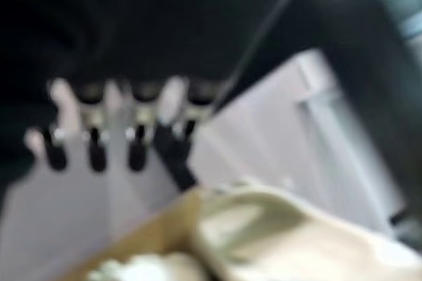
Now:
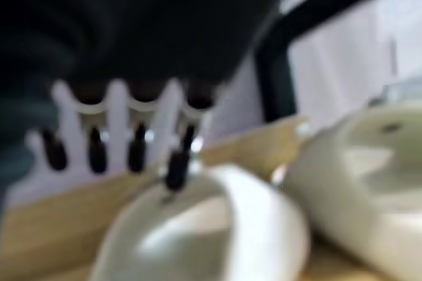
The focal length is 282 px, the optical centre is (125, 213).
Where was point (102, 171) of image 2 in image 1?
on the gripper
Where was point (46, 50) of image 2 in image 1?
on the gripper
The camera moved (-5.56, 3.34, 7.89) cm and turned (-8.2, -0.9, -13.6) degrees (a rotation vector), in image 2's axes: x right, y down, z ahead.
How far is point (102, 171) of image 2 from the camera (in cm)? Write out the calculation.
In image 1: it moves with the camera, so can't triangulate
Depth ≈ 18.5 cm
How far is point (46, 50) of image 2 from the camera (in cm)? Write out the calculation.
In image 1: it moves with the camera, so can't triangulate
Depth ≈ 5.5 cm
